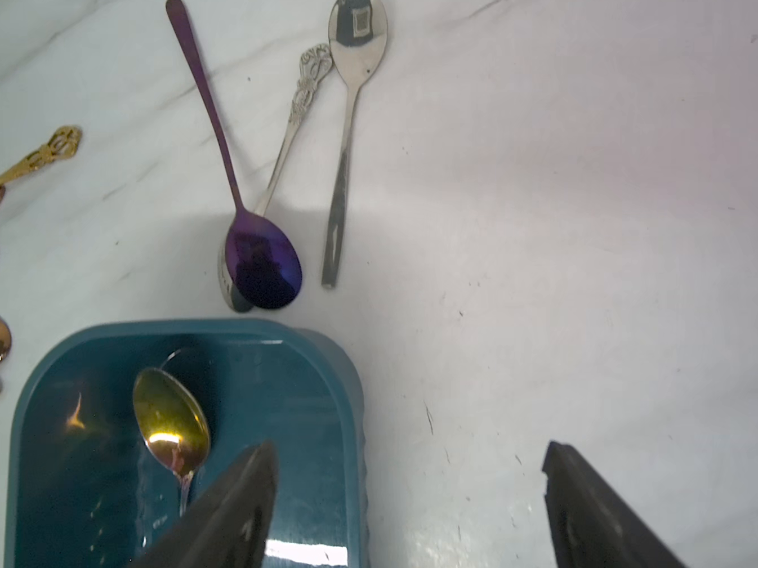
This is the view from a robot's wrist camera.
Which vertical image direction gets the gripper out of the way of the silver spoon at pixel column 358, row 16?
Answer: Down.
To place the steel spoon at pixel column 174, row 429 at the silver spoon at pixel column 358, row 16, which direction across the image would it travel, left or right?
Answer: Right.
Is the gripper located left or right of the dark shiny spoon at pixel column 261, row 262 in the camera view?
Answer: Right.
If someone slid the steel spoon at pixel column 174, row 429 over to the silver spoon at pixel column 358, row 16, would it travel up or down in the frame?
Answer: Up.
